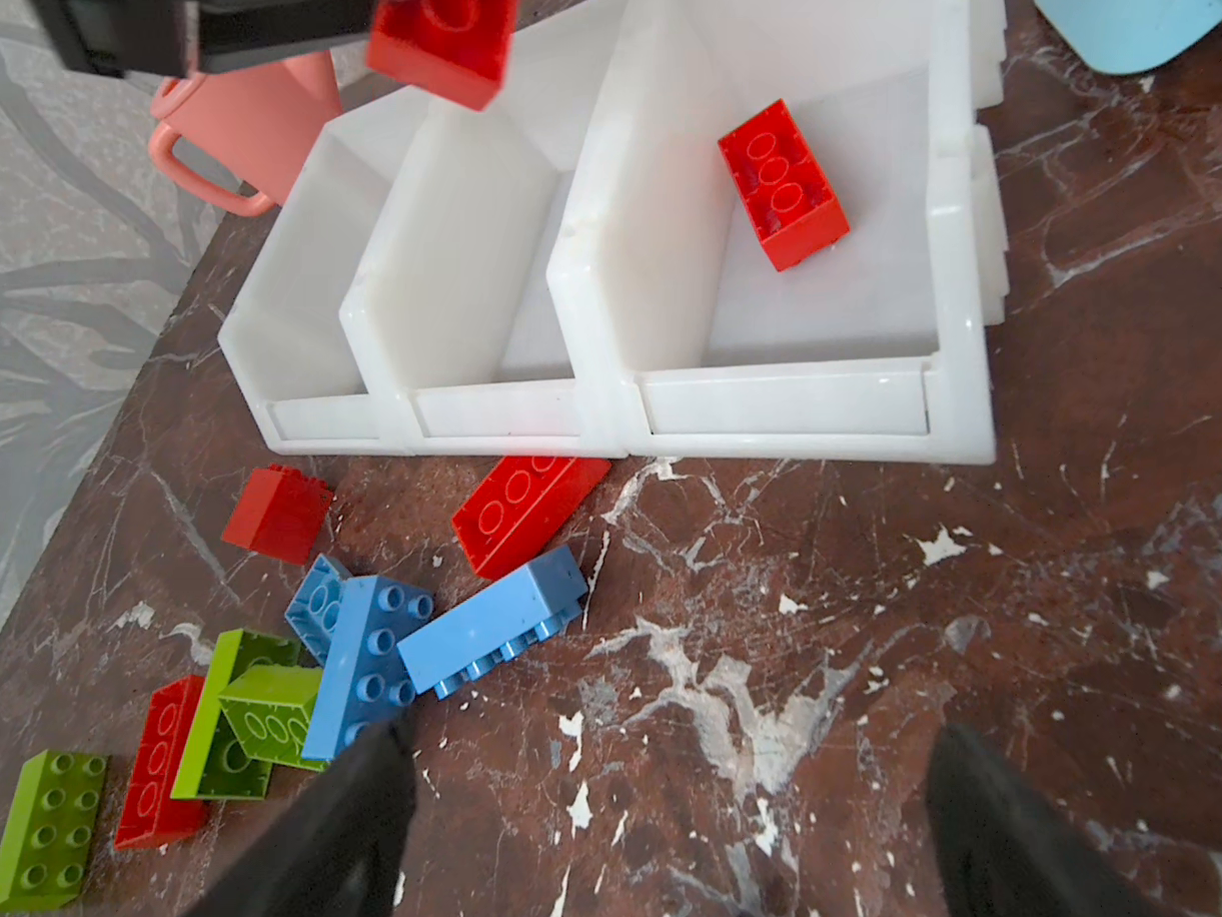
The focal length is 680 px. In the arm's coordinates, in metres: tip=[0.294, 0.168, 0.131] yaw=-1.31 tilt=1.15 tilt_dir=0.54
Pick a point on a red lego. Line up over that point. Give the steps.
Red lego: at (452, 10)
Spot straight below the gripper: (891, 802)
Gap right in the picture ~ -0.036 m
Gap up in the picture ~ 0.153 m
Picture right, in the arm's axes = (cos(yaw), sin(yaw)) = (cos(-1.31), sin(-1.31)) = (0.258, -0.966)
Picture up, in the arm's axes = (-sin(yaw), cos(yaw)) = (0.966, 0.258)
Move = gap right * picture right + gap up * picture up = -0.036 * (0.258, -0.966) + 0.153 * (0.966, 0.258) = (0.139, 0.074) m
New position = tip + move = (0.294, 0.168) + (0.139, 0.074) = (0.433, 0.242) m
Length of the move = sqrt(0.139**2 + 0.074**2) = 0.157 m
Lined up to begin with (within 0.02 m)? 0.157 >= 0.02, so no
